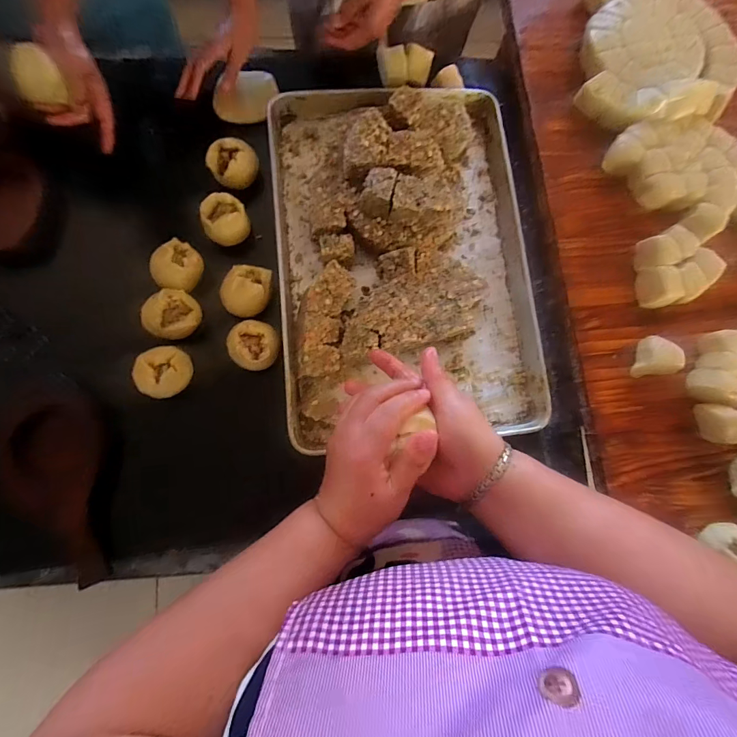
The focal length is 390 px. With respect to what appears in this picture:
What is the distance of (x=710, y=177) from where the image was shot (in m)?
0.683

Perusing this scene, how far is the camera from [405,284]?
614 millimetres

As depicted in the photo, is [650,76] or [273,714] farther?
[650,76]

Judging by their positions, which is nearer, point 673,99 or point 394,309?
point 394,309

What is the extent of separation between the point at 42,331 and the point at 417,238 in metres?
0.604

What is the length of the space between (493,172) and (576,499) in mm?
639

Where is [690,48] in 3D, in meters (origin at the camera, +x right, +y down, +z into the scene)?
(0.603, -0.598, 0.731)

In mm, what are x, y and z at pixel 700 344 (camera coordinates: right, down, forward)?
(550, -40, 648)

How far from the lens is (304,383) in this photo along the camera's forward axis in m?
0.623

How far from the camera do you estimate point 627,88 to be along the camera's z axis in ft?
2.250

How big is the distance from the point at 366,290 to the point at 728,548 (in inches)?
25.52

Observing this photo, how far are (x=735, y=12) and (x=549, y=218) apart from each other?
68.8 centimetres

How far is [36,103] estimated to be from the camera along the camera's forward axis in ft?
1.860

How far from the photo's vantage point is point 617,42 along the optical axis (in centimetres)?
71.7

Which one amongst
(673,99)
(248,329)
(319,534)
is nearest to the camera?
(319,534)

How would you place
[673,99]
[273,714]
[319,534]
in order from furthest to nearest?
1. [673,99]
2. [319,534]
3. [273,714]

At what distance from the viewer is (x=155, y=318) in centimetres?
57.7

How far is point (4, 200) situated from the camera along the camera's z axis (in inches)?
24.25

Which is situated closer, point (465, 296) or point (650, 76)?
point (465, 296)

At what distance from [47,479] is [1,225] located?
40.3cm

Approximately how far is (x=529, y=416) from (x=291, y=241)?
492mm

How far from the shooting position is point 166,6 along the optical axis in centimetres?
75.4

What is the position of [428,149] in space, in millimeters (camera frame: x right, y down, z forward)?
(93, -338, 601)
